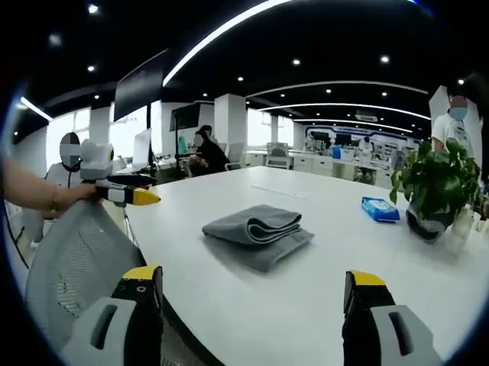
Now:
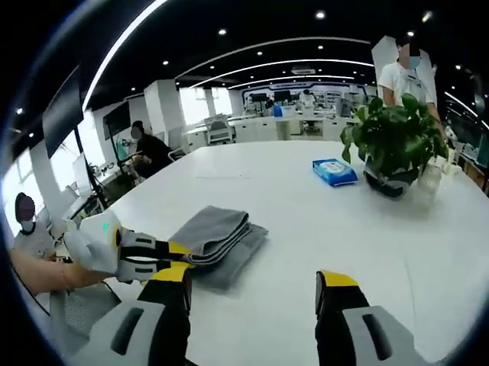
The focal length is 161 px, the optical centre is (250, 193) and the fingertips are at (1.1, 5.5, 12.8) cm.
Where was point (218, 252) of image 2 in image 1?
[268, 234]
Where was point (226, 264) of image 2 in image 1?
[273, 249]
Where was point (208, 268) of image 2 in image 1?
[255, 247]
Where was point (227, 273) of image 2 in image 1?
[271, 256]
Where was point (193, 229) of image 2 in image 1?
[247, 216]
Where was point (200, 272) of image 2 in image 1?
[244, 249]
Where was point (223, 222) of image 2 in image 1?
[277, 216]
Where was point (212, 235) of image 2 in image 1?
[266, 224]
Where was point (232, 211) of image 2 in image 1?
[286, 211]
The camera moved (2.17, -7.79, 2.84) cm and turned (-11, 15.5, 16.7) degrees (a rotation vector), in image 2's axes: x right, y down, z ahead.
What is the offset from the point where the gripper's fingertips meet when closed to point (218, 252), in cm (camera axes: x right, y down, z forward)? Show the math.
In image 1: (268, 234)
Lens distortion: small
With the camera's turn undone = (268, 234) rotated by (11, -15.5, -16.7) degrees = (231, 202)
Shift in y = 202 - 252 = -50 px
Pixels from centre = 202 - 193 = 9 px
Depth = (focal length * move down - pixels from centre * move ahead) / shift = (161 * (-7.79) - 9 * 2.84) / (-50) = (-1254.19 - 25.56) / (-50) = -1279.75 / (-50) = 25.6 cm
Right of the camera ~ -5.5 cm
Down from the camera ~ 10.0 cm
Offset = (right, down, depth) - fingertips = (-5.5, 10.0, 25.6) - (1.1, 5.5, 12.8) = (-6.6, 4.5, 12.8) cm
Would the fingertips close on that exact spot? no
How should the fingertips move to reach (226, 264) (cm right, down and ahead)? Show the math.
In image 1: (273, 249)
Lens distortion: small
With the camera's turn undone = (273, 249) rotated by (11, -15.5, -16.7) degrees = (240, 214)
Shift in y = 214 - 264 = -50 px
Pixels from centre = 214 - 193 = 21 px
Depth = (focal length * move down - pixels from centre * move ahead) / shift = (161 * (-7.79) - 21 * 2.84) / (-50) = (-1254.19 - 59.64) / (-50) = -1313.83 / (-50) = 26.3 cm
Right of the camera ~ -4.2 cm
Down from the camera ~ 12.4 cm
Offset = (right, down, depth) - fingertips = (-4.2, 12.4, 26.3) - (1.1, 5.5, 12.8) = (-5.3, 6.9, 13.5) cm
Would the fingertips close on that exact spot? no
